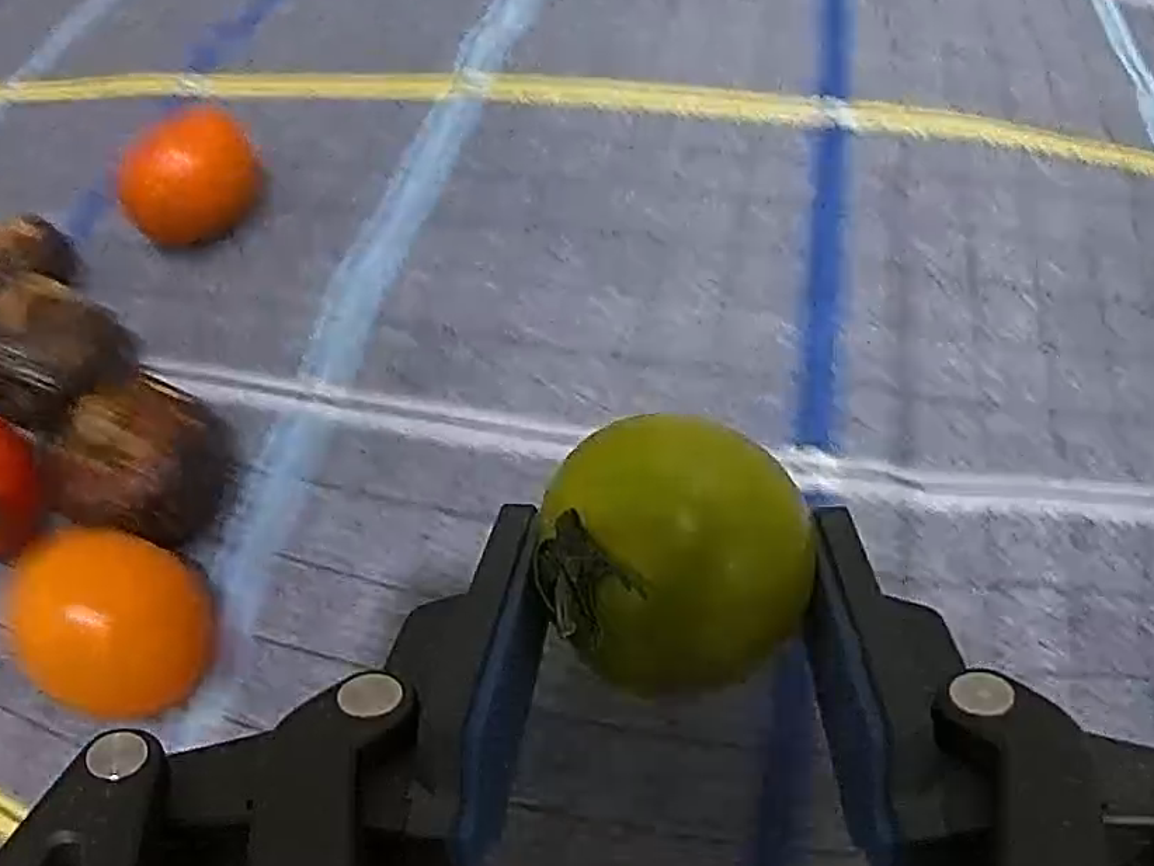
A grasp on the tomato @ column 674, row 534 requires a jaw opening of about 0.034 meters.
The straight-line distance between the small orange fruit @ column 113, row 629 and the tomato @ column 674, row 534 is 0.100 meters.
